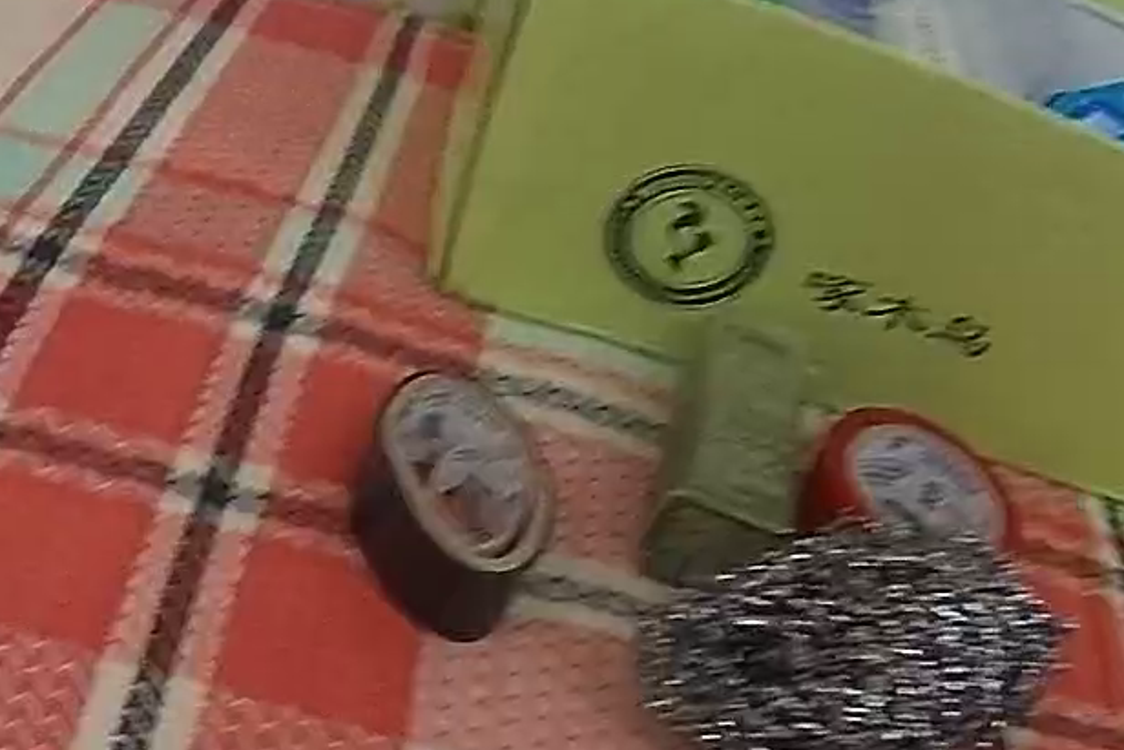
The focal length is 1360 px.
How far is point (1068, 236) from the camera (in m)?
0.256
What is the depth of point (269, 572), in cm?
22.9
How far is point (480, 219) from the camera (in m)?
0.278
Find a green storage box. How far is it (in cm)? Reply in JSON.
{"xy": [666, 146], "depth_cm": 25.9}
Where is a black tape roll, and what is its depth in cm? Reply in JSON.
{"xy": [455, 484], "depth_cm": 22.8}
